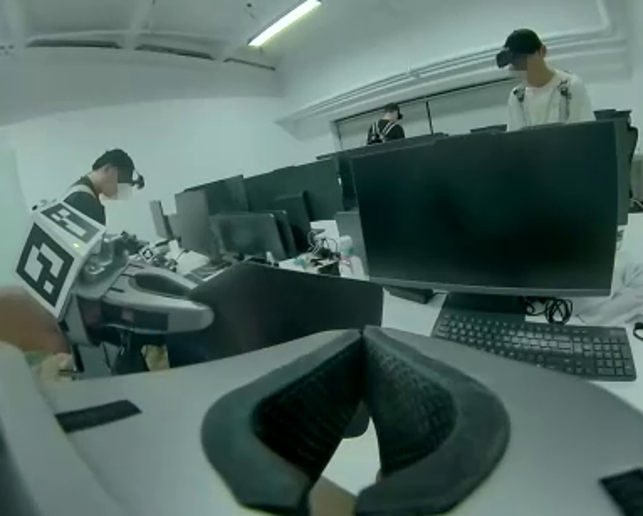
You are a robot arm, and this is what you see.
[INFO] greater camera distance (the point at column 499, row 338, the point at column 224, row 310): the point at column 499, row 338
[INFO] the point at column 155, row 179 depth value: 307 cm
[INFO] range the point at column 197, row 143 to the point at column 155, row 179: 80 cm
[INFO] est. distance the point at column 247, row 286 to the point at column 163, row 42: 448 cm
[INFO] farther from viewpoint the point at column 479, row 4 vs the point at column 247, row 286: the point at column 479, row 4
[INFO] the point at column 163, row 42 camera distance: 265 cm
